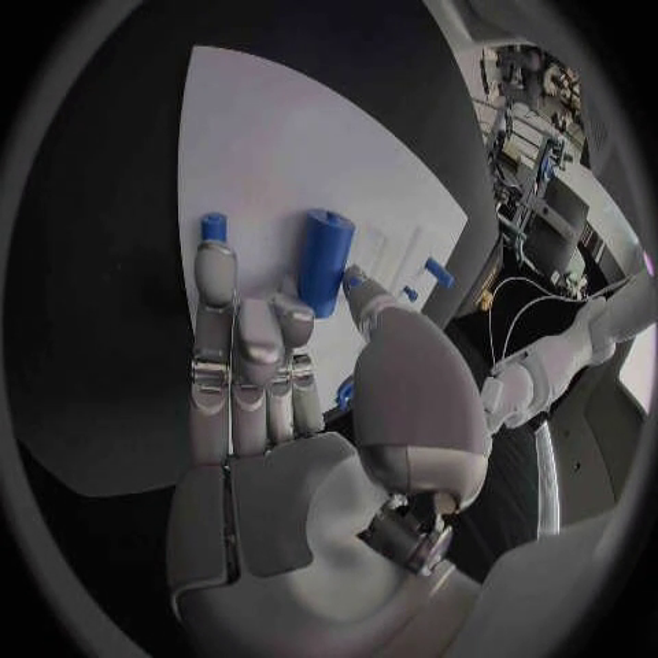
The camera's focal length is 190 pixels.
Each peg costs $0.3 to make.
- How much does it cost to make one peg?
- $0.3
- What's the camera's distance to pixel (262, 185)? In metres, please. Roughly is fine. Answer in JSON.
- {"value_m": 0.09}
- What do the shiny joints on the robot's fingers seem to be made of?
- Metal
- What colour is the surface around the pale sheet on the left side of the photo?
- Black or very dark grey
- Which is the closer of the two, pixel (462, 195) or the blue cylinder @ (324, 262)? Answer in JSON.
- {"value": "blue cylinder @ (324, 262)"}
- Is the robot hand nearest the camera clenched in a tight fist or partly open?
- The hand is partly open.
- is the smaller blue peg @ (214, 225) behind pixel (390, 248) depth-wise
Answer in JSON.
- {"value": false}
